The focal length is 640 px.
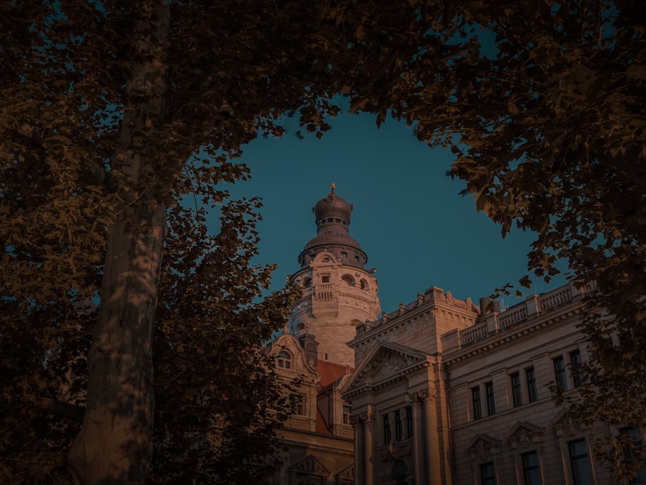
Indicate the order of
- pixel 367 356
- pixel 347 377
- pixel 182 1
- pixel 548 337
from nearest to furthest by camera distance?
pixel 182 1, pixel 548 337, pixel 367 356, pixel 347 377

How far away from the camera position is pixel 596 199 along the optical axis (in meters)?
10.2

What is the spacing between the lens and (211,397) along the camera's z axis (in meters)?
14.7

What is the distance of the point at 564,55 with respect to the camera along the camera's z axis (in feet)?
22.4

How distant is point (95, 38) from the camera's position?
1095 centimetres

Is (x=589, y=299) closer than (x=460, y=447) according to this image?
Yes

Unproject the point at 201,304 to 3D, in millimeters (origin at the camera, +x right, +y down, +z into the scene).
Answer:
(-2925, 1490, 15435)

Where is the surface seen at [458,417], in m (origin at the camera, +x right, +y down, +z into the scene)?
(7.82, 10.13, 36.89)

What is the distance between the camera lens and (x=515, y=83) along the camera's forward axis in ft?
27.0

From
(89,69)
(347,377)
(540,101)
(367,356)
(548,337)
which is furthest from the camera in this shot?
(347,377)

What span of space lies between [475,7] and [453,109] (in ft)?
5.53

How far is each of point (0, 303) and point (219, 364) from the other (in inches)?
193

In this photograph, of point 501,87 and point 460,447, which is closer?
point 501,87

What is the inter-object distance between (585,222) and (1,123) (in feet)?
33.2

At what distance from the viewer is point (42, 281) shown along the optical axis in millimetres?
9823

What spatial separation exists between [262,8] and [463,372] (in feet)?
95.7

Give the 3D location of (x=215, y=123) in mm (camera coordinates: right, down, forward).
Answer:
(-1976, -2190, 11762)

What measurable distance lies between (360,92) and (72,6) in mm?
5759

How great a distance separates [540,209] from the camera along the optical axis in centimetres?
1032

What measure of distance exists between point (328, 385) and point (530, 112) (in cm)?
4925

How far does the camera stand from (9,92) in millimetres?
10370

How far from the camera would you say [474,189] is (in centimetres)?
818

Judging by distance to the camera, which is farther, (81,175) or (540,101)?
(81,175)
